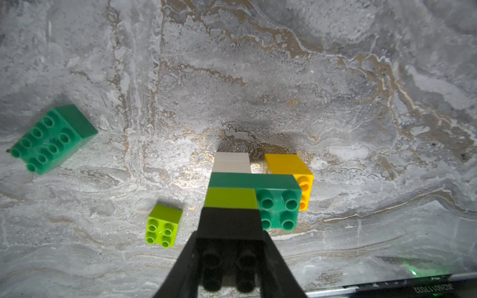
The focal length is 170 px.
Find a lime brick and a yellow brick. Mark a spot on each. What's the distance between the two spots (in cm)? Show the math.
Lime brick: at (164, 216), depth ≈ 17.1 cm
Yellow brick: at (280, 164), depth ≈ 14.5 cm
Offset across the image ≈ 12.3 cm
Depth offset = 17.1 − 14.5 = 2.6 cm
Total distance = √(offset across the image² + depth offset²) = √(12.3² + 2.6²) = 12.6 cm
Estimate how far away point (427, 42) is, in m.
0.130
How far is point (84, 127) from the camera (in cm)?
14.5
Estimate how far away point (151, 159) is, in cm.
16.2
